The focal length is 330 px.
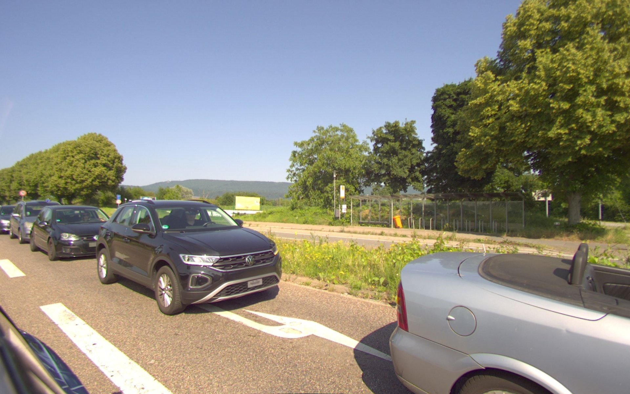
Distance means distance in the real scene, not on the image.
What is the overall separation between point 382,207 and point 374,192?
1.62 meters

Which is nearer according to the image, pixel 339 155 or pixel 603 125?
pixel 603 125

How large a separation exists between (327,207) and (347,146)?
6550 mm

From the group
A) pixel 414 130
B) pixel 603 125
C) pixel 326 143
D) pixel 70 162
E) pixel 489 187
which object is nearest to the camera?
pixel 603 125

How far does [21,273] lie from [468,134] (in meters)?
24.3

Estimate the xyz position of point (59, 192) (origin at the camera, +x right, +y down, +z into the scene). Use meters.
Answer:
(-54.54, -0.80, 71.24)

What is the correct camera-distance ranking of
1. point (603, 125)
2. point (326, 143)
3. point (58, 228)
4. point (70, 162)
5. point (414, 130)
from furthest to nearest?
point (70, 162)
point (326, 143)
point (414, 130)
point (603, 125)
point (58, 228)

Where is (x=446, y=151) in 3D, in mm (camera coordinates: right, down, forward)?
(12053, -3790, 28964)

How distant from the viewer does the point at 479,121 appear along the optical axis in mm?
21413

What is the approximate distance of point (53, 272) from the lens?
7317mm

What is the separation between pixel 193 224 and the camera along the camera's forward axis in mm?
6227

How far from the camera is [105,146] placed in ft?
236

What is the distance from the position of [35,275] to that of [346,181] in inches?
1125

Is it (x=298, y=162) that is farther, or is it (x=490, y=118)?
(x=298, y=162)

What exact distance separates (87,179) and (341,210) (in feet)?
191

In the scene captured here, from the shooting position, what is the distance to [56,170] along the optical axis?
64.7 m

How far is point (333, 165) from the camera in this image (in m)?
32.7

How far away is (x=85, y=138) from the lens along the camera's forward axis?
231ft

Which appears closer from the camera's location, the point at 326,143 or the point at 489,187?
the point at 489,187

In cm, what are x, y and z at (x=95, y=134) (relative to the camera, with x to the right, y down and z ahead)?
(-4808, -1328, 7334)

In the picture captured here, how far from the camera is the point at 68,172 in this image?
64648 millimetres

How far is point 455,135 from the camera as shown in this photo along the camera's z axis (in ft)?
93.3

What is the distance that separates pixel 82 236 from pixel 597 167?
23.9m
